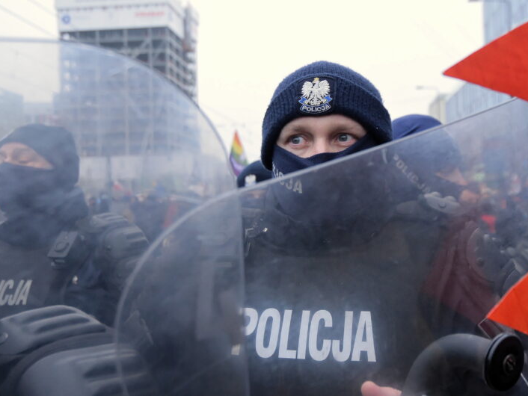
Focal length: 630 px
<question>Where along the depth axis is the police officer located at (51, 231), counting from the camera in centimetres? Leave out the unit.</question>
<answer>170</answer>
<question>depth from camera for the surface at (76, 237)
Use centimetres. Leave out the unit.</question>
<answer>171</answer>
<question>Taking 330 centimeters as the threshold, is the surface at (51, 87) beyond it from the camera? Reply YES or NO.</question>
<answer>NO</answer>
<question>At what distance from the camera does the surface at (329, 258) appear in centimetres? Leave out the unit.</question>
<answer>187</answer>
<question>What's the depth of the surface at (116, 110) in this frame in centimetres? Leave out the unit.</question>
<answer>183</answer>
